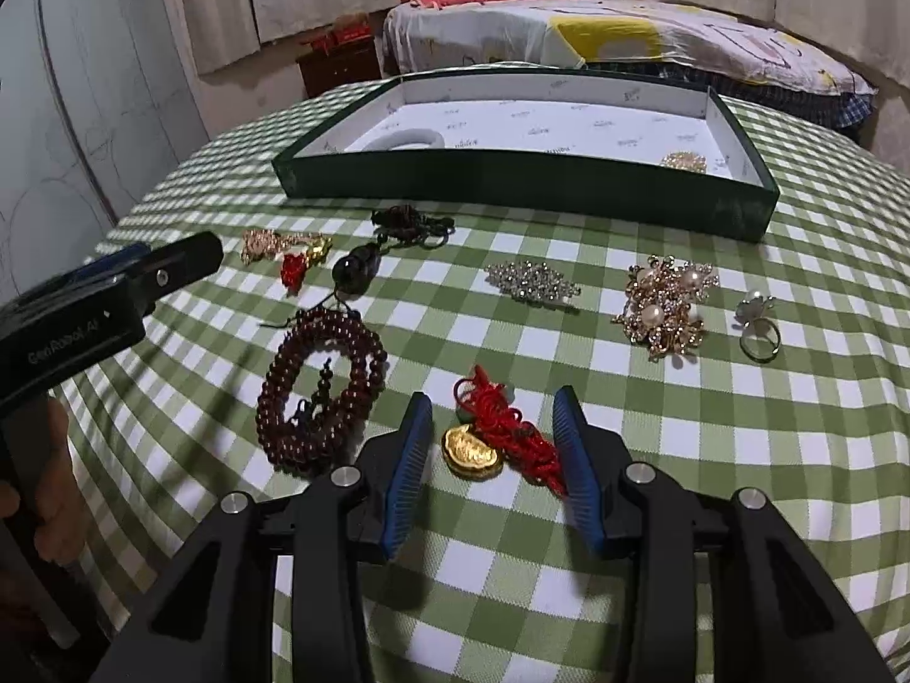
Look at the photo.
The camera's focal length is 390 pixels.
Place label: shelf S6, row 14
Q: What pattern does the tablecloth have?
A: It has a green and white checked pattern.
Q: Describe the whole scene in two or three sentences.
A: Several pieces of jewellery are spread over a checked tablecloth, with an open, shallow box behind them. A black gripper reaches in from the bottom around a red cord with a gold piece, and a second black gripper with a hand beside it is at the left. A bed with patterned bedding is in the background.
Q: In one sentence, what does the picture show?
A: A black gripper is positioned around a red cord with a gold piece on a table of assorted jewellery.
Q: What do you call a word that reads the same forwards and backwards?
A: It is called a palindrome.
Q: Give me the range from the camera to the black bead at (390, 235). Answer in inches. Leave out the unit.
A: 7.8
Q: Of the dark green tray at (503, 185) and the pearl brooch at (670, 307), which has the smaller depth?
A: pearl brooch
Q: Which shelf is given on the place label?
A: The label gives shelf S6.
